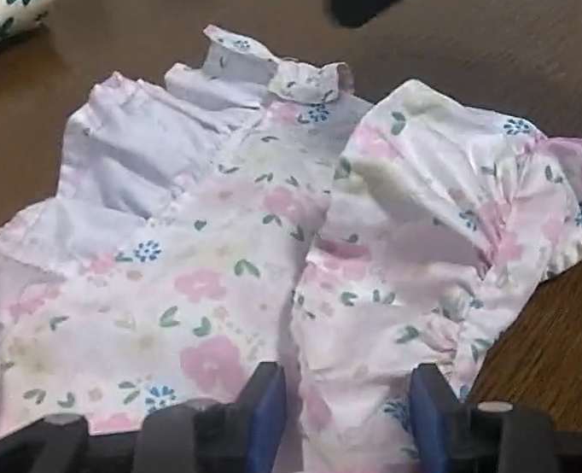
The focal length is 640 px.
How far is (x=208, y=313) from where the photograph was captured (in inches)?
7.63

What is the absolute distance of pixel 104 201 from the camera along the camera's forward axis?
236 mm

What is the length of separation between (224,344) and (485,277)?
83mm

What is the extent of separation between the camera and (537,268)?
19.4 cm

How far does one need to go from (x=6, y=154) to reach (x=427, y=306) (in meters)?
0.222

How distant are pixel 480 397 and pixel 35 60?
0.350 metres

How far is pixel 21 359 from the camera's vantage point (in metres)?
0.186

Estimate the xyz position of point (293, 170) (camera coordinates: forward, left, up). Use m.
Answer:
(0.240, -0.001, 0.025)

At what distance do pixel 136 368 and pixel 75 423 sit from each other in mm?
84

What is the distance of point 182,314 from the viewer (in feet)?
0.638

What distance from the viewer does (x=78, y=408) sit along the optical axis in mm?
173

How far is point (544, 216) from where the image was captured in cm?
20.2

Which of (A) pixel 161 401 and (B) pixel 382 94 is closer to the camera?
(A) pixel 161 401

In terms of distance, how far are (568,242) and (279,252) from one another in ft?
0.326

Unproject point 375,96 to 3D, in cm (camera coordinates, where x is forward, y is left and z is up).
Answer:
(31.6, -4.2, 7.1)

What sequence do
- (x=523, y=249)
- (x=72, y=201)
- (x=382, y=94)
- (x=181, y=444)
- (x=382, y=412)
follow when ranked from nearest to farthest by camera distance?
(x=181, y=444)
(x=382, y=412)
(x=523, y=249)
(x=72, y=201)
(x=382, y=94)

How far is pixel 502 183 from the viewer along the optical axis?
205mm

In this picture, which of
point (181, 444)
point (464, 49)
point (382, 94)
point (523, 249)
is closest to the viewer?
point (181, 444)

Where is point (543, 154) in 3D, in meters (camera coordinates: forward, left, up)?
(0.209, -0.088, 0.029)

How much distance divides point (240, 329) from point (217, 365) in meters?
0.014

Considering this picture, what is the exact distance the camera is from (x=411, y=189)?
0.646 ft

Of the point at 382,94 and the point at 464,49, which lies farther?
the point at 464,49
